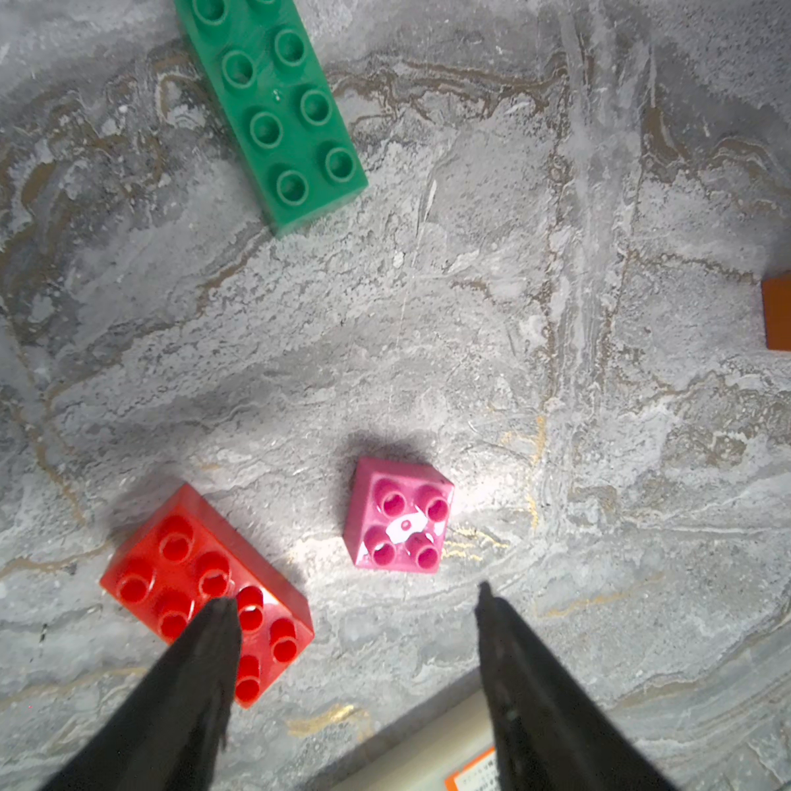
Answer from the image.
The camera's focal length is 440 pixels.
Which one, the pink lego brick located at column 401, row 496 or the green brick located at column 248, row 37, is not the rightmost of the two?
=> the green brick
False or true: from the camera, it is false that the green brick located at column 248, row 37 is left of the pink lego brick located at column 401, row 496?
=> false
